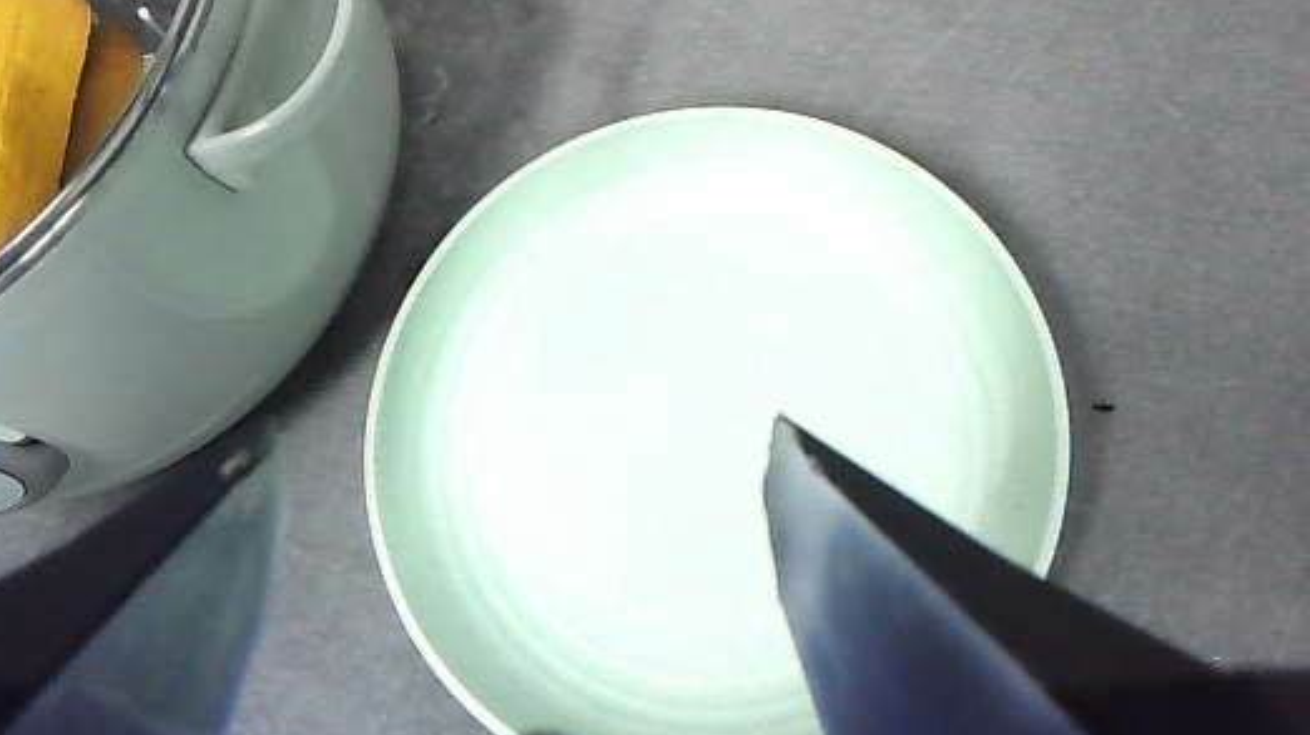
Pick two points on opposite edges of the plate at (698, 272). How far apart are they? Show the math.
Real size ~ 19.9 cm
Edges: (453, 694), (952, 195)
Size in the image = sqrt((952 - 453)**2 + (694 - 195)**2) = 706 px
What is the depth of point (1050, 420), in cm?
29.5
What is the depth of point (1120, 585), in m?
0.296
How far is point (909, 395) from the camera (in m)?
0.328
